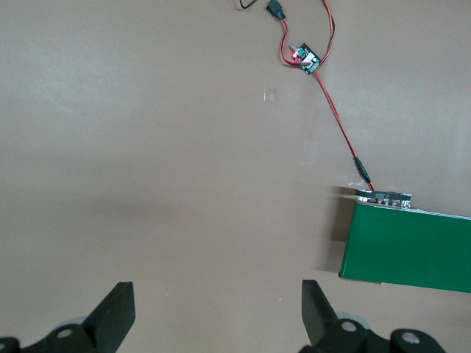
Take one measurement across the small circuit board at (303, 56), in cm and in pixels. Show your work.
Physical span ≈ 6.0 cm
Edge pixels: (292, 45), (315, 68)
Apparent span = √((315 − 292)² + (68 − 45)²) = 33 px
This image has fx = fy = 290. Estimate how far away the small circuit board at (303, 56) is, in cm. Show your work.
Distance from the camera = focal length × physical span / apparent span = 290 × 6.0 / 33 = 52.7 cm
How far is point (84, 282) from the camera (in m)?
0.610
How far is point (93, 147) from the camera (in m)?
0.563
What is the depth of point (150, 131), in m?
0.562
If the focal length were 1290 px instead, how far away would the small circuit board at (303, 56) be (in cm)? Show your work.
Distance from the camera = focal length × physical span / apparent span = 1290 × 6.0 / 33 = 234.5 cm
